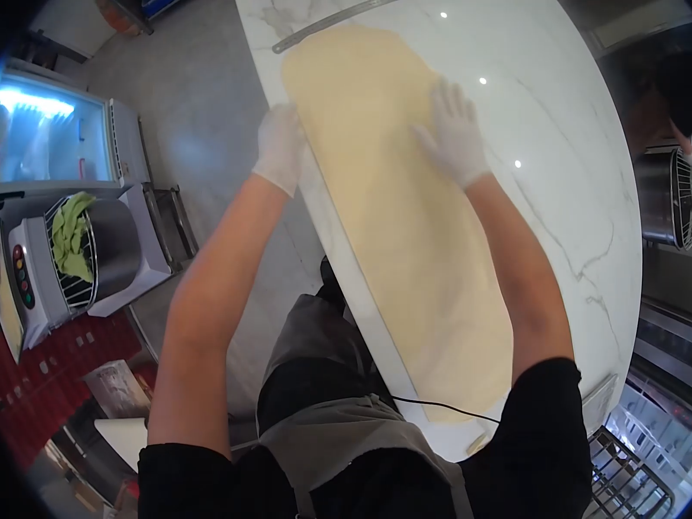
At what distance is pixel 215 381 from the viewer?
250mm

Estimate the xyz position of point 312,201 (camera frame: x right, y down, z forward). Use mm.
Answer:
(-58, -98, 440)

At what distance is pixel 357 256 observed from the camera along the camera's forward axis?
46.6 centimetres

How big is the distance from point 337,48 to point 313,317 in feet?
2.09

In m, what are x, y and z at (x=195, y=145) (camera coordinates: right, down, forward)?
(-0.865, -0.629, 1.223)

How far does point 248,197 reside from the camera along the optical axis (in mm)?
289

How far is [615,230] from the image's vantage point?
45.8 centimetres

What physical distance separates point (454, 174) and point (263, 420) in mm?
572

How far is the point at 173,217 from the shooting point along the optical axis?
1.20 m

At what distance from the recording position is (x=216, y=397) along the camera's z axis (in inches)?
9.46

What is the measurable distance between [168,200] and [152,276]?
505mm

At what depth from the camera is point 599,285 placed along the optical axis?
0.49m

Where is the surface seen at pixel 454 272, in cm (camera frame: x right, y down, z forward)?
(19.8, 2.4, 45.9)

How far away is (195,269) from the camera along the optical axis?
10.22 inches

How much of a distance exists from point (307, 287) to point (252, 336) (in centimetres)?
48.1

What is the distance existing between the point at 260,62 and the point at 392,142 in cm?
31.0

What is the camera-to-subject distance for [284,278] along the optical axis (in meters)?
1.46
